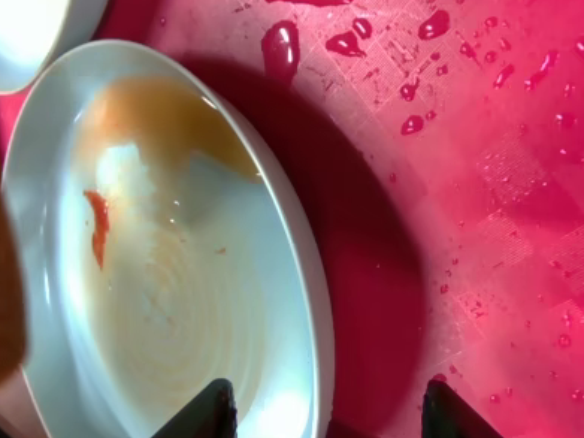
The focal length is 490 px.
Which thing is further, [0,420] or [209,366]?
[0,420]

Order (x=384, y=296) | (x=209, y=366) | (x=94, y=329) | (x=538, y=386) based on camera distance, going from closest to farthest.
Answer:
(x=538, y=386)
(x=384, y=296)
(x=209, y=366)
(x=94, y=329)

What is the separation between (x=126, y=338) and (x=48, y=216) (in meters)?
0.07

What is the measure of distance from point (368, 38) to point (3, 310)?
12.6 centimetres

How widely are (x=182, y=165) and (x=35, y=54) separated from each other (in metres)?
0.10

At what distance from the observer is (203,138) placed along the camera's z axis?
0.16 metres

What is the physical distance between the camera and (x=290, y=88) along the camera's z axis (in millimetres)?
141

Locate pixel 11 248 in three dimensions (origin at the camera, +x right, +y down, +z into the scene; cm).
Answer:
(-8.0, 0.9, 14.4)

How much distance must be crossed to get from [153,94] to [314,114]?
0.208 ft

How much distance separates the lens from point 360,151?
5.11 inches

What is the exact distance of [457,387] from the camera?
127mm

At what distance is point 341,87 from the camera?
0.13 meters

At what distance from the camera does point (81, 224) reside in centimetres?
22.6

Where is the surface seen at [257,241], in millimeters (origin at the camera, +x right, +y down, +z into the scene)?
(-11, 7, 159)

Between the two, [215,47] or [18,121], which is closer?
[215,47]

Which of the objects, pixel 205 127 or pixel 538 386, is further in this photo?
pixel 205 127

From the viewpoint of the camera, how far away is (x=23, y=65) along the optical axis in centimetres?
22.5

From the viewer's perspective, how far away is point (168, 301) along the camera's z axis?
0.651 ft

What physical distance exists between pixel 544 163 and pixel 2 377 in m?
0.16

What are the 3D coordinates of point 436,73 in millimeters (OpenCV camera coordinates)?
(34, -34, 111)

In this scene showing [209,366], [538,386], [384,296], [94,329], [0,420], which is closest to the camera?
[538,386]

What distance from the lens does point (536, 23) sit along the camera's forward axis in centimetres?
9.5
